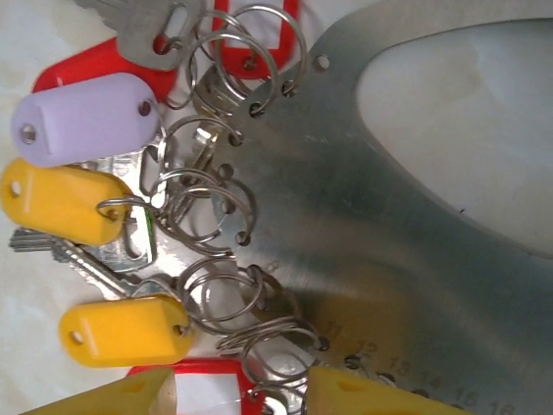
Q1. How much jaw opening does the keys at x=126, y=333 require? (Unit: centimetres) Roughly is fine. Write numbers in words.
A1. two centimetres

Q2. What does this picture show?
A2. Keys with colourful plastic tags hang on metal rings along the edge of a flat metal plate with a large opening, lying on a pale surface.

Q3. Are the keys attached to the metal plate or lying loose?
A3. They are attached to the plate by metal rings.

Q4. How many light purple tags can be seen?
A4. There is one light purple tag.

